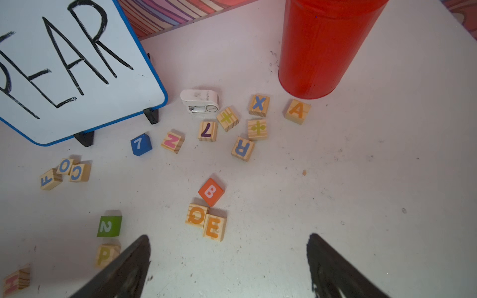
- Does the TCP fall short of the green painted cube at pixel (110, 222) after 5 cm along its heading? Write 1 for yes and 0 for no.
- 1
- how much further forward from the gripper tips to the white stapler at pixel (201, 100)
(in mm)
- In the pointing direction, the distance still to close between the jaws and the white stapler at pixel (201, 100) is 232 mm.
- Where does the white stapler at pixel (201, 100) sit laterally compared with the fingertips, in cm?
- Measured left/right from the fingertips, the white stapler at pixel (201, 100) sits 5 cm left.
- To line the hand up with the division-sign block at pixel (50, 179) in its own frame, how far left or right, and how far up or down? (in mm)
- To line the gripper up with the division-sign block at pixel (50, 179) in its own frame, it should move 356 mm left and 109 mm down.
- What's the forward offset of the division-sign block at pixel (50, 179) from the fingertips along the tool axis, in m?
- The forward offset of the division-sign block at pixel (50, 179) from the gripper's fingertips along the gripper's pointing direction is 0.20 m.
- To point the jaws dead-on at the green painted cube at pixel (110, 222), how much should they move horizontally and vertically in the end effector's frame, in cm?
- The sideways and vertical offset from the gripper's axis to the green painted cube at pixel (110, 222) is 20 cm left and 14 cm down.
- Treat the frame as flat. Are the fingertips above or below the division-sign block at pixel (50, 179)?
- In the frame, the fingertips are below the division-sign block at pixel (50, 179).
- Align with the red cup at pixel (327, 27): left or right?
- Compared with the jaws, the red cup at pixel (327, 27) is off to the right.
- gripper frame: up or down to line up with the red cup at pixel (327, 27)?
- For pointing at the red cup at pixel (327, 27), the required vertical shift in the gripper's own frame is up.
